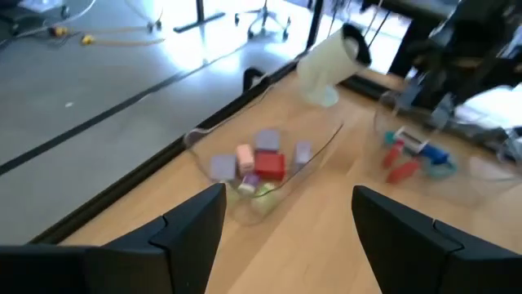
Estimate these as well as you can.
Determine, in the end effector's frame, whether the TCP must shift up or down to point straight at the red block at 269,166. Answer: down
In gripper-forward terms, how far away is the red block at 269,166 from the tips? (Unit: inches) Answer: 14.1
